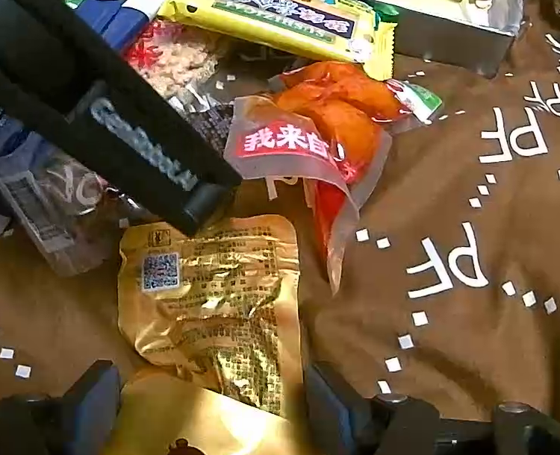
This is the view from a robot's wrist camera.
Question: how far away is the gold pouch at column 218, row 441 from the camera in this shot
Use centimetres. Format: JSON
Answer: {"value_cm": 12.2}

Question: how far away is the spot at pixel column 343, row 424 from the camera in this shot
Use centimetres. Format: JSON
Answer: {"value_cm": 10.2}

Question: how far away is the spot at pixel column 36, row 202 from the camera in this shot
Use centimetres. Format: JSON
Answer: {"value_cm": 18.6}

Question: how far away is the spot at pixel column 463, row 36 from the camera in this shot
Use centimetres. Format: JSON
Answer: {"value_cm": 27.9}

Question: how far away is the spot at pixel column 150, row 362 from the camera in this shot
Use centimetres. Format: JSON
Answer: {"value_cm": 16.7}

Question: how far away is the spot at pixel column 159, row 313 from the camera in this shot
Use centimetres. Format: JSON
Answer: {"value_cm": 16.9}

